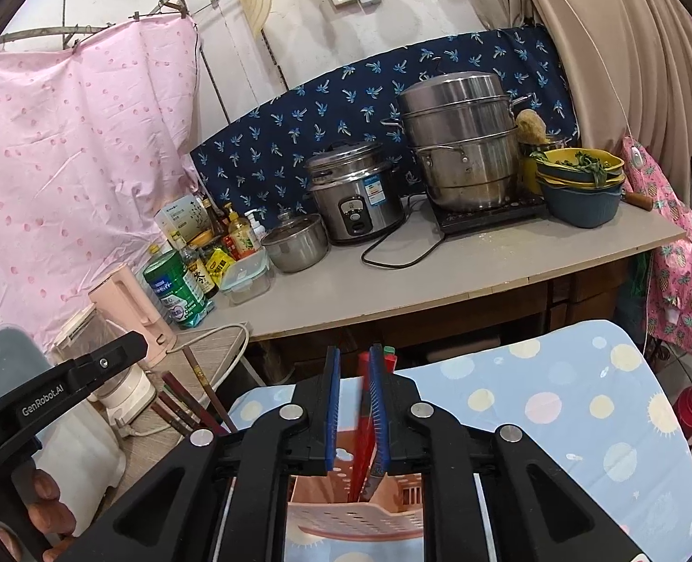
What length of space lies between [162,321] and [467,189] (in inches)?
31.54

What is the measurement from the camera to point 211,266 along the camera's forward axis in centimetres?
89.1

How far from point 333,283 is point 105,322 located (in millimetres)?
537

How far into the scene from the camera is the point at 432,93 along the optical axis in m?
0.500

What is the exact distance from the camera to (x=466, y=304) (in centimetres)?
59.1

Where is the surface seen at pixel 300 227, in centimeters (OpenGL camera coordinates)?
(-12.0, 14.1, -75.3)

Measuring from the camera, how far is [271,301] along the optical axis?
2.301 ft

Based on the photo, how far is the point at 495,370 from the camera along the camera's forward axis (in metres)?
0.346

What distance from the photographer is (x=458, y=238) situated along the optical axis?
0.644 m

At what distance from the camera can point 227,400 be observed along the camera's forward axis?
51.7 centimetres

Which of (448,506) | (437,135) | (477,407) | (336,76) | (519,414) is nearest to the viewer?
(448,506)

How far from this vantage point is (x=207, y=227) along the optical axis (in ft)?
3.492

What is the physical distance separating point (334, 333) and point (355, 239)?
0.264m

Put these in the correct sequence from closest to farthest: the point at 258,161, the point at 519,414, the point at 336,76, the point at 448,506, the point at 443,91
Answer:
the point at 448,506
the point at 519,414
the point at 443,91
the point at 336,76
the point at 258,161

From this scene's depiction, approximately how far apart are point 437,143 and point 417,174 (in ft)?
1.324

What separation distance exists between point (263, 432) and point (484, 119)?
2.155 feet

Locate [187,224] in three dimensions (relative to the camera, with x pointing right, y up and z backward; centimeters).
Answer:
(-60.0, 21.5, -96.7)

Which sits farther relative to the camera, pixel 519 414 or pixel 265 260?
pixel 265 260

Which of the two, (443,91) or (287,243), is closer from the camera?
(443,91)

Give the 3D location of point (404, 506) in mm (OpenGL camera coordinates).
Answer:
(61, -238, -234)

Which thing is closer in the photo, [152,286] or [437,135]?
[437,135]

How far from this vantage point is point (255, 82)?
2.995 feet

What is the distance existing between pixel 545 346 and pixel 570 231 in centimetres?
32.8
